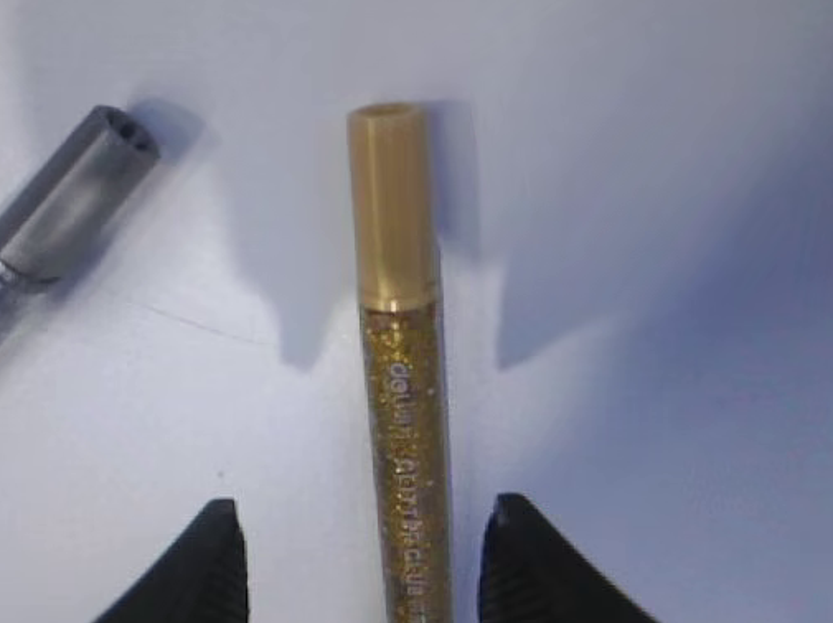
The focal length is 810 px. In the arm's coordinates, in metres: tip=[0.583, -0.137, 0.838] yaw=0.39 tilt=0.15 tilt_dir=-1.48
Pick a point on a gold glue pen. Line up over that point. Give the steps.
Gold glue pen: at (398, 432)
Where the gripper would land: (363, 402)
Gap right in the picture ≈ 0.007 m
Gap up in the picture ≈ -0.005 m
Picture right, in the arm's axes = (cos(yaw), sin(yaw)) = (cos(0.39), sin(0.39)) = (0.925, 0.380)
Picture up, in the arm's axes = (-sin(yaw), cos(yaw)) = (-0.380, 0.925)
Move = gap right × picture right + gap up × picture up = 0.007 × (0.925, 0.380) + (-0.005) × (-0.380, 0.925) = (0.008, -0.002) m
Goal = tip + move = (0.583, -0.137) + (0.008, -0.002) = (0.591, -0.139) m
Distance to move = √(0.008² + (-0.002)²) = 0.008 m
Lined up before the move (within 0.02 m)? 0.008 < 0.02, so yes
